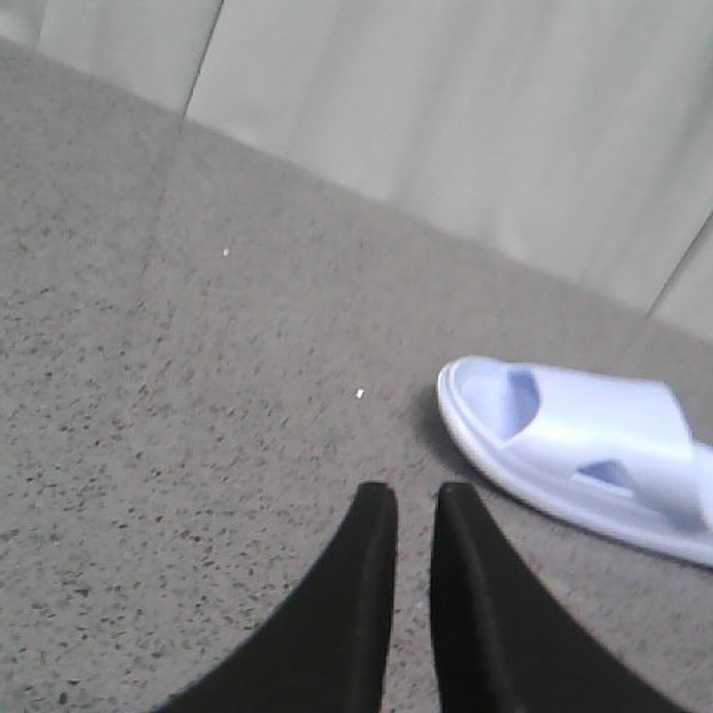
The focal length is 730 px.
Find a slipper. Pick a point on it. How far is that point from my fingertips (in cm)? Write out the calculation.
Where the fingertips would meet: at (417, 535), depth ≈ 11.6 cm
Slipper: at (599, 452), depth ≈ 35.2 cm
Ahead = object depth − fingertip depth = 35.2 − 11.6 = 23.6 cm
Right of the fingertips ≈ 8.6 cm
Down from the fingertips ≈ 2.7 cm
Straight-line distance = √(ahead² + right² + down²) = √(23.6² + 8.6² + 2.7²) = 25.3 cm
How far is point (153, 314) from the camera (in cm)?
36.3
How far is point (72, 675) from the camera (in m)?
0.214
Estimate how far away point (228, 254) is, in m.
0.442
